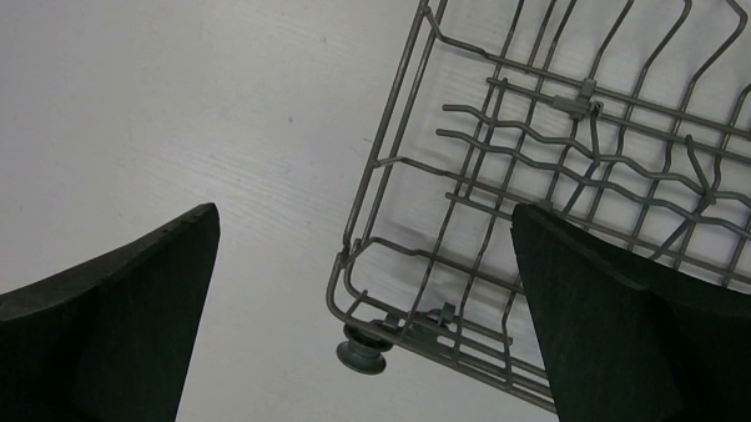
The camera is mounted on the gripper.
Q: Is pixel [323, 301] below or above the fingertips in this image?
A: Below.
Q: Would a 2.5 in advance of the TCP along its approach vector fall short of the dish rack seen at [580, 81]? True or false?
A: True.
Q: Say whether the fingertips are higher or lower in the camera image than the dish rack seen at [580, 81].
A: Lower.
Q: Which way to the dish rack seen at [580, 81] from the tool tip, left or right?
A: Right.
